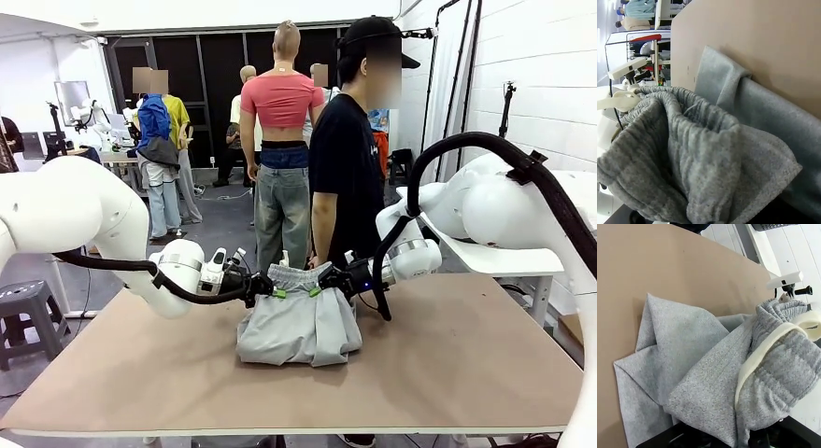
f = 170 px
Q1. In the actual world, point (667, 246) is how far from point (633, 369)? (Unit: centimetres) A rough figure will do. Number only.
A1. 15

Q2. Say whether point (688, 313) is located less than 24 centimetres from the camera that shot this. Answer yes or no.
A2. yes

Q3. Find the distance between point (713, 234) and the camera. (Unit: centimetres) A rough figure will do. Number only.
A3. 167

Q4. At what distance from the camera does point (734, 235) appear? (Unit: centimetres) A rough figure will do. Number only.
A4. 157

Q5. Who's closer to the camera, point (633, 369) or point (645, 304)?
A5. point (633, 369)

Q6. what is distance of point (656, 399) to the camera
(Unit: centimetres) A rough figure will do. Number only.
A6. 14

